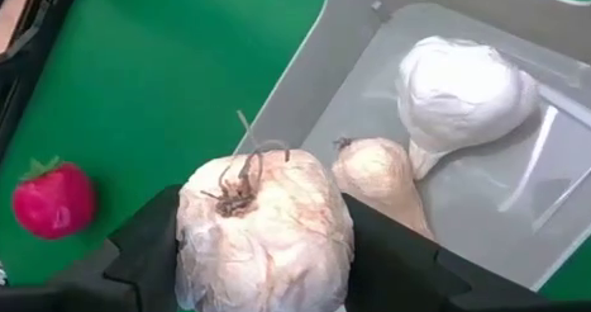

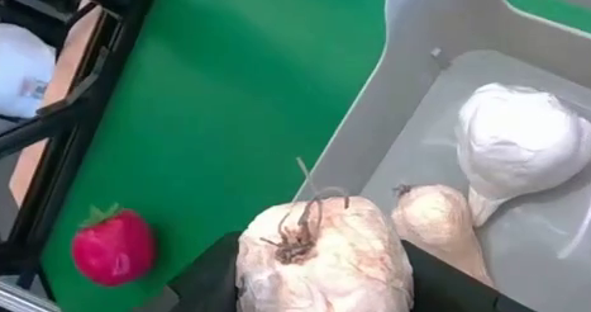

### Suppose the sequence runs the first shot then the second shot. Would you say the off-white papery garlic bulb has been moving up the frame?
no

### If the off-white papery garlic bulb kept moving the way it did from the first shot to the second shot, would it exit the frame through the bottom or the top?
the bottom

